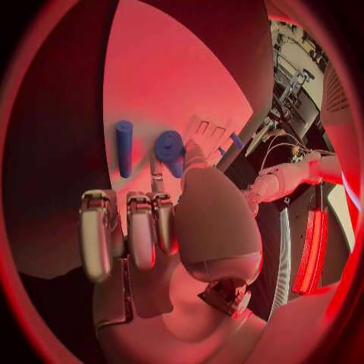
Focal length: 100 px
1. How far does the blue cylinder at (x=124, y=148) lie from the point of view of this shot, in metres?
0.078
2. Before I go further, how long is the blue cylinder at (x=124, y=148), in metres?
0.048
